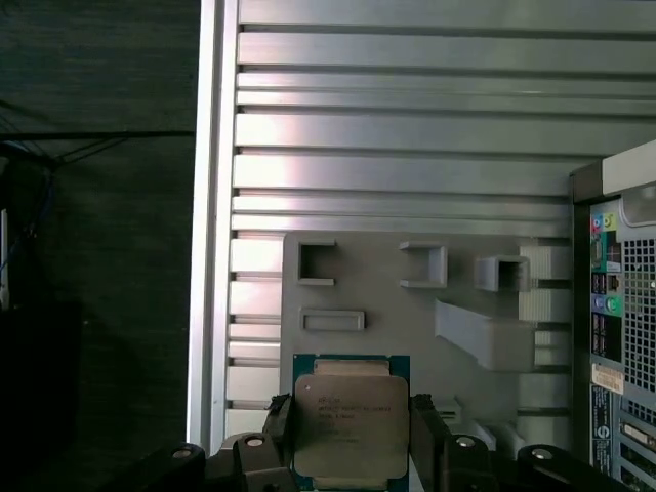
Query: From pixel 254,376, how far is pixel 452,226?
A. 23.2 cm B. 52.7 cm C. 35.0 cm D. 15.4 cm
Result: A
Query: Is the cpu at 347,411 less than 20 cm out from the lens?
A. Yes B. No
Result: A
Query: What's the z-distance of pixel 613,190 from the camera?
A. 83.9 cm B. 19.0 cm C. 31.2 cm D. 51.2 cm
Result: C
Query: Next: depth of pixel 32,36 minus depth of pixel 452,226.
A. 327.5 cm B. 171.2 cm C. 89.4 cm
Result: C
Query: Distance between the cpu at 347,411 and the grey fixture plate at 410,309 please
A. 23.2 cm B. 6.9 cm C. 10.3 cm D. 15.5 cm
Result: A
